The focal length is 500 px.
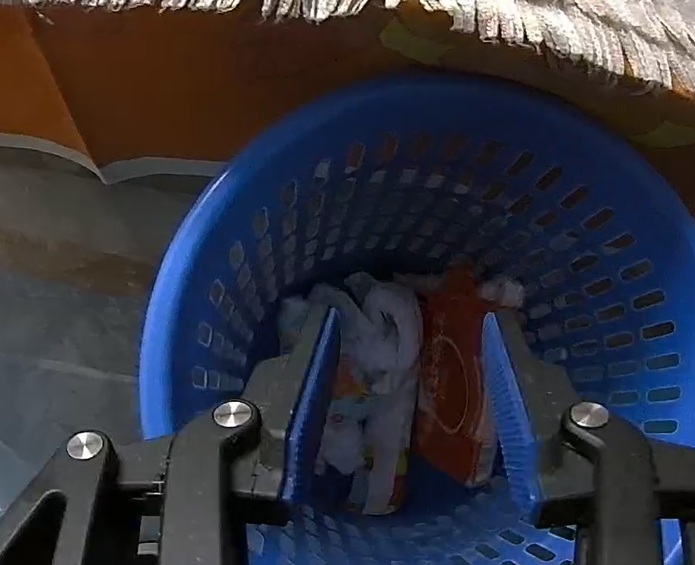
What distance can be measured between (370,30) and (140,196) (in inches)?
12.99

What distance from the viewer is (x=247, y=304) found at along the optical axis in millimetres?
277

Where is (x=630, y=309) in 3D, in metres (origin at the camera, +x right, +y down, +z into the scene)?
(0.155, 0.020, 0.247)

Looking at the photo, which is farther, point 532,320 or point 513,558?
point 532,320

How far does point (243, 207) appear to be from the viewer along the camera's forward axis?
18.2cm

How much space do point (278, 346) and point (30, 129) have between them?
229 millimetres

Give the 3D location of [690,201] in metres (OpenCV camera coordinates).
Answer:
(0.205, -0.041, 0.247)

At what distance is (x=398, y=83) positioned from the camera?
17.9 cm

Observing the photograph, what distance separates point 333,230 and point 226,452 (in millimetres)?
239

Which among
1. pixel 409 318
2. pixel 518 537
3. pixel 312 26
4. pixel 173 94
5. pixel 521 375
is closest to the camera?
pixel 521 375

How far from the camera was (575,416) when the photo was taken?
77 millimetres

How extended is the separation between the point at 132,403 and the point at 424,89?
349 mm

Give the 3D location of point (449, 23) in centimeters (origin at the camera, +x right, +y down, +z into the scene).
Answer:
(3.0, -7.9, 13.7)

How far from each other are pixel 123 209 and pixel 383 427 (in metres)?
0.287

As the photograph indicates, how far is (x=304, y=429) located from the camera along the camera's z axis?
84mm

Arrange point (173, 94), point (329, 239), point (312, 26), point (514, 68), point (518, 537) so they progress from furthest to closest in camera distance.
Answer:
1. point (329, 239)
2. point (518, 537)
3. point (173, 94)
4. point (514, 68)
5. point (312, 26)

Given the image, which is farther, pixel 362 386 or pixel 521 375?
pixel 362 386

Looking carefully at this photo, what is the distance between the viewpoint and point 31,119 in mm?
242

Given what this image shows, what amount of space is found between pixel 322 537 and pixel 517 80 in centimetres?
25.7

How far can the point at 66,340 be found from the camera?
1.269 ft

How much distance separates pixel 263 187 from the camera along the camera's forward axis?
0.609ft

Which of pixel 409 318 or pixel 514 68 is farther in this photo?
pixel 409 318

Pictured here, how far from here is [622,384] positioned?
0.847 ft
